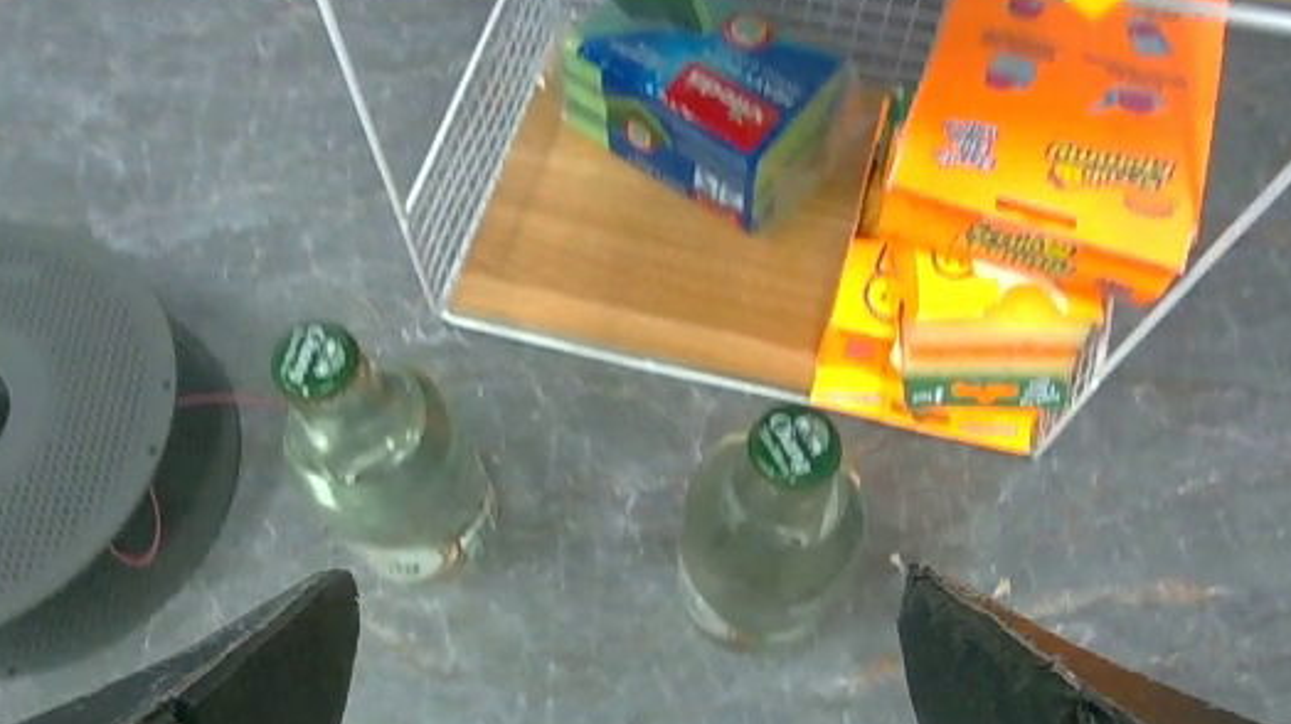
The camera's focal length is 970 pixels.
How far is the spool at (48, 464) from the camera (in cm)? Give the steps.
Physical size ≈ 19.7 cm
Edges: (48, 230), (48, 666)
Size in pixels = 666 − 230 = 436 px
Depth = focal length × physical size ÷ size in pixels = 970 × 19.7 ÷ 436 = 43.8 cm
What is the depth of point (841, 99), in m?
0.456
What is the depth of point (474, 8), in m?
0.566
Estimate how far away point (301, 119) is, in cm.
53.9
